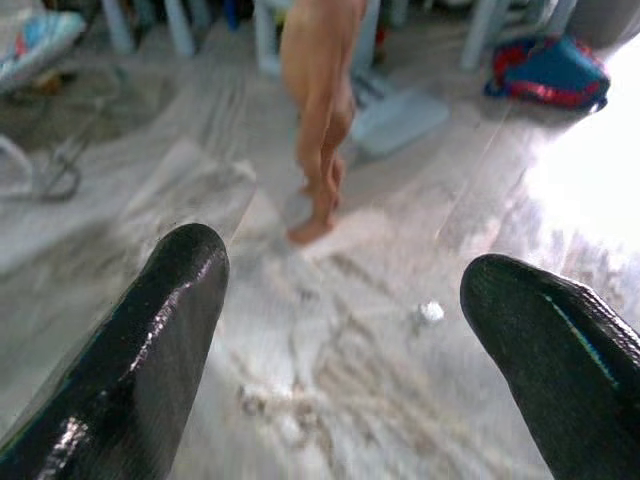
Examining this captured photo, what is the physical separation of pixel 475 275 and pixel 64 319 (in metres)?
0.99

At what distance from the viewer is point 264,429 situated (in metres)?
0.76

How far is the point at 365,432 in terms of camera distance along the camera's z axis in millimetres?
764

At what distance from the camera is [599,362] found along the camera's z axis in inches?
2.45

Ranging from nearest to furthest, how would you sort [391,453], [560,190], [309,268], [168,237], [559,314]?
[559,314], [168,237], [391,453], [309,268], [560,190]

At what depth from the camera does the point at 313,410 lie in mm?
782

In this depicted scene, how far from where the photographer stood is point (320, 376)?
0.82 metres

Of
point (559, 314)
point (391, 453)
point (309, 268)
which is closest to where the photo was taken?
point (559, 314)

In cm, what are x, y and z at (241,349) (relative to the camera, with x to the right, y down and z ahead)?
(-16.9, 23.1, 84.4)

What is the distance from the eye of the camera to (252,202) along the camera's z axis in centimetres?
107.4

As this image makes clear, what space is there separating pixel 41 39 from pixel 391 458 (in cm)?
124.5

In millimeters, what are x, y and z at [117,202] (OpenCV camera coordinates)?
(-535, -92, 1056)

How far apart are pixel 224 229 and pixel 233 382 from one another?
0.38 meters

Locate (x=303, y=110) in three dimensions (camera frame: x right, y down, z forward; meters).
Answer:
(-0.036, -0.232, 0.740)

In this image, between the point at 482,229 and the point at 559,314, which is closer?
the point at 559,314

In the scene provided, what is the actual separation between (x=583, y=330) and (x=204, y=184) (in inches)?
43.93

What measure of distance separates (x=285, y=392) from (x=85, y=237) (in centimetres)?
61.8

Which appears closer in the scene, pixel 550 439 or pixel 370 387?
pixel 550 439

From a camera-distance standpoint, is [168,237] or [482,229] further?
[482,229]

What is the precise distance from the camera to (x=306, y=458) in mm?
735

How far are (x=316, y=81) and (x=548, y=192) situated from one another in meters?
0.81

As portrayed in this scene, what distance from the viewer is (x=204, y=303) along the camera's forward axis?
0.285ft

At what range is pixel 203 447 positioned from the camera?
29.13 inches
